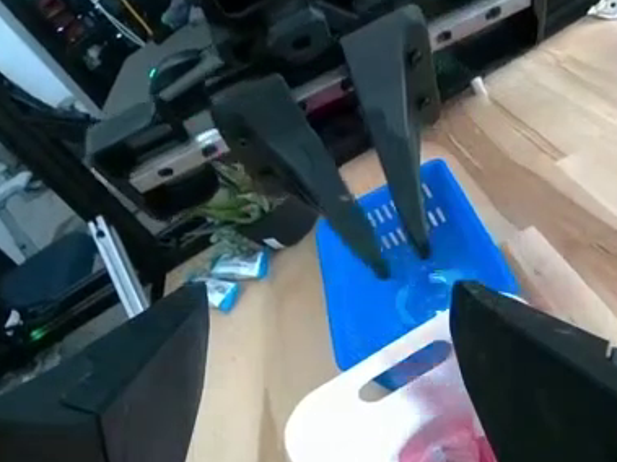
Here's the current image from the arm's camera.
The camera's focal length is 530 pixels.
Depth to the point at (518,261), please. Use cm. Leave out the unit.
37.6
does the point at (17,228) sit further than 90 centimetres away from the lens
Yes.
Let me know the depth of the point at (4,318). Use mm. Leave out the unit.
678
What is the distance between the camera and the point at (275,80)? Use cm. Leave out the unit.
18.3
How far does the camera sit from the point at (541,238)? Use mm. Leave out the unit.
379
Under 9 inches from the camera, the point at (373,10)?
Yes.
